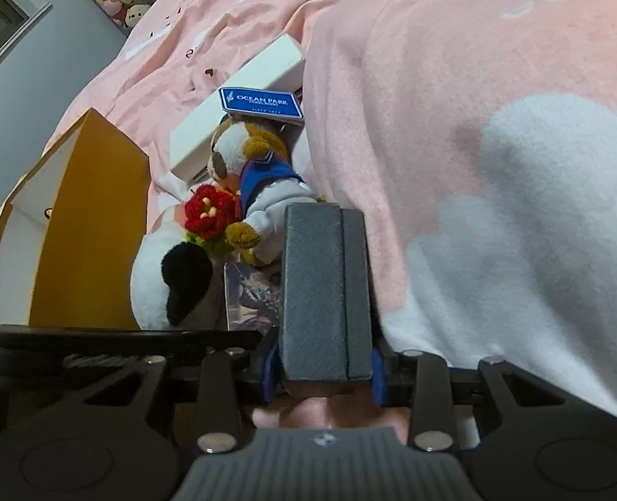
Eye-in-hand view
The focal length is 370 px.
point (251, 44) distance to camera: 39.9 cm
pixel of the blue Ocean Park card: (261, 104)
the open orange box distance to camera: 27.6 cm
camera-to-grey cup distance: Not in view
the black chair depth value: Not in frame
